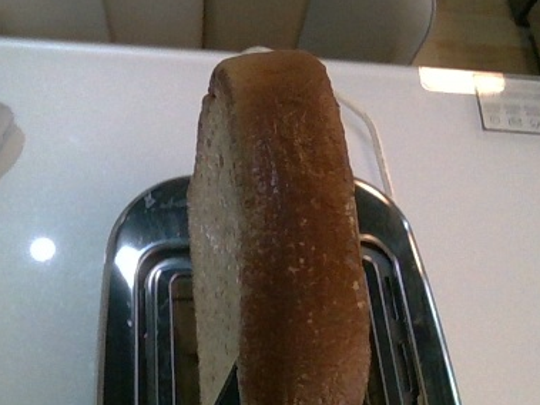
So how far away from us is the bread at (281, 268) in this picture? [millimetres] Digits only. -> 76
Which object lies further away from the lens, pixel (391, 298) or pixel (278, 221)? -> pixel (391, 298)
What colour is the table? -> White
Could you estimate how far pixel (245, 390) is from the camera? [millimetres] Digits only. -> 74
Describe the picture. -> A piece of bread with a brown crust is seen close up above a shiny metal tray on a white table.
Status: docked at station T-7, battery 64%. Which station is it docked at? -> T-7
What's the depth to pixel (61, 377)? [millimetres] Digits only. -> 403
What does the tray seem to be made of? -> Shiny metal
